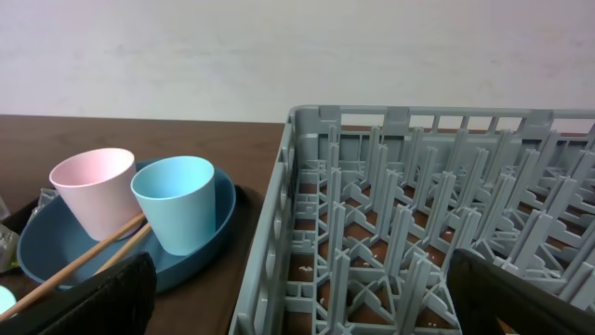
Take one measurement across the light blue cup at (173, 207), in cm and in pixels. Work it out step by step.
Physical size: about 6.6 cm
Edges: (148, 220), (214, 187)
Apparent size = sqrt((214 - 148)^2 + (220 - 187)^2) = 74 px
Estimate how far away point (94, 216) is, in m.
0.30
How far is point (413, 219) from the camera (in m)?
0.34
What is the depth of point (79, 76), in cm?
61.7
